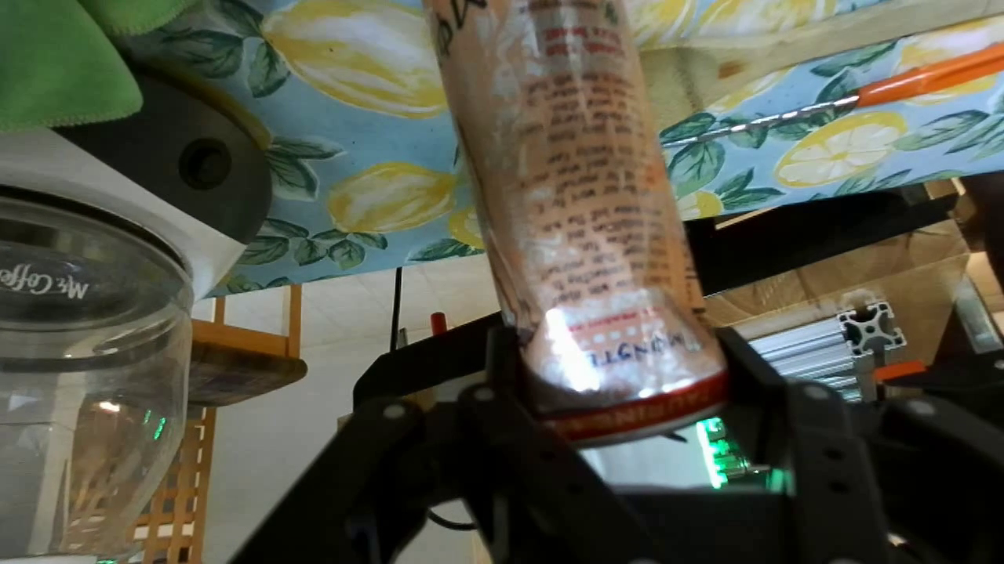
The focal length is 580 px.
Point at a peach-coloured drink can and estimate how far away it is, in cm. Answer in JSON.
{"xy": [598, 288], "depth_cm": 13.7}
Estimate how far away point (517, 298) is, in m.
0.15
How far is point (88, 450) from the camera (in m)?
0.24
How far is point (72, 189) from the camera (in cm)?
23.2
